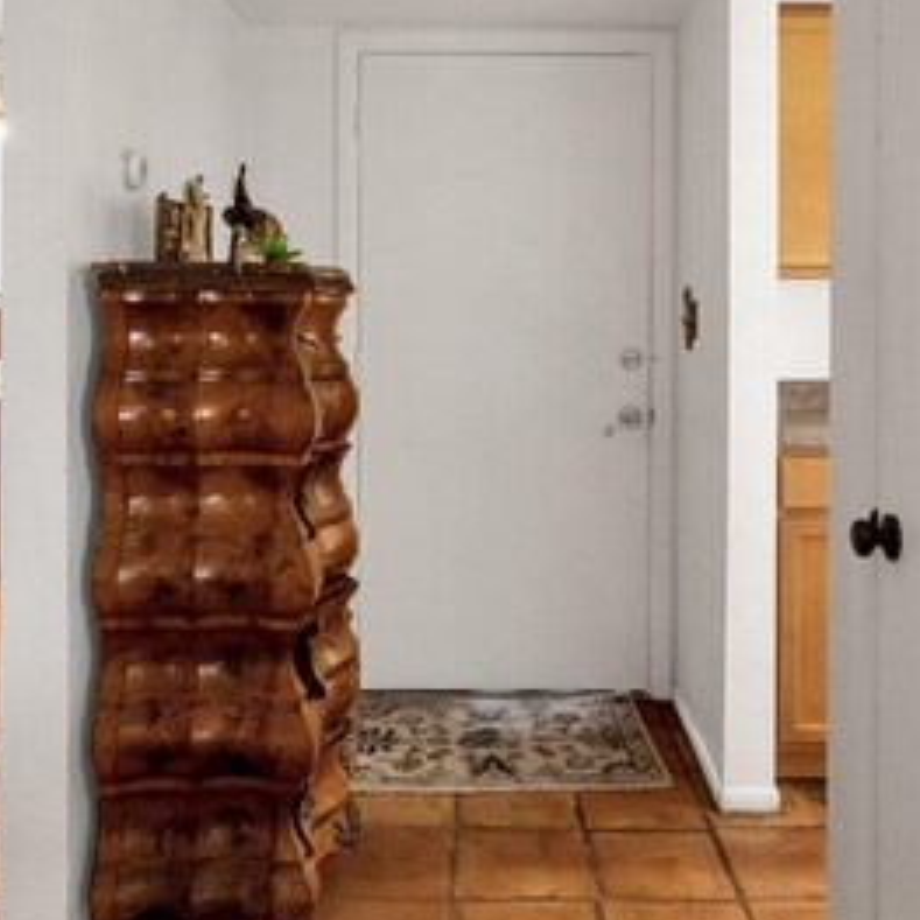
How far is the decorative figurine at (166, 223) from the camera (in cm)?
277.5
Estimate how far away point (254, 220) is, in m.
2.775
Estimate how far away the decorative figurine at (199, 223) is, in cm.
293.6
